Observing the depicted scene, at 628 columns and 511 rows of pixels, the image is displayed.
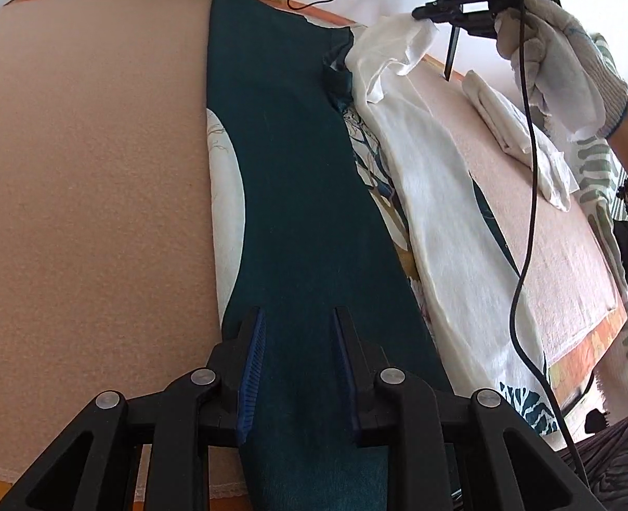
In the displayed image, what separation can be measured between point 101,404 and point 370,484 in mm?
117

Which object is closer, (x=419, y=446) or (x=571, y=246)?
(x=419, y=446)

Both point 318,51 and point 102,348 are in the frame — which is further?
point 318,51

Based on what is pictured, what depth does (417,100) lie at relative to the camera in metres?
0.336

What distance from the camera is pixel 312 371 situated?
13.5 cm

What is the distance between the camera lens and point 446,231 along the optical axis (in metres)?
0.226

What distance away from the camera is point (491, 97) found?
0.417m

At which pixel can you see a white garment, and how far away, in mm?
(438,220), 228 mm

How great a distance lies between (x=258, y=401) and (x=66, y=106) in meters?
0.216

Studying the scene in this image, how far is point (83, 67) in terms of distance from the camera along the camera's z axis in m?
0.172

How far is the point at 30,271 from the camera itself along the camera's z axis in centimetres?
10.2

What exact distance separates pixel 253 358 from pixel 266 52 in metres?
0.282

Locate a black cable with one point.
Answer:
(534, 199)

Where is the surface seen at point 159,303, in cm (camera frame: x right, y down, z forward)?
(-6.6, 2.1, 12.5)

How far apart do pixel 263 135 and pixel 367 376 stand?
165mm

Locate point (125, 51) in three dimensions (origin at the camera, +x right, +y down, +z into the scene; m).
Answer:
(-0.162, -0.173, 0.197)

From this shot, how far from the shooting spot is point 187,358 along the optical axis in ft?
0.392

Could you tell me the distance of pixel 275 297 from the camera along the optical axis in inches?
5.74

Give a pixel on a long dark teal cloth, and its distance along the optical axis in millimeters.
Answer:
(303,199), 182 millimeters

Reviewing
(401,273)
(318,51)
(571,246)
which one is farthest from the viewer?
(571,246)
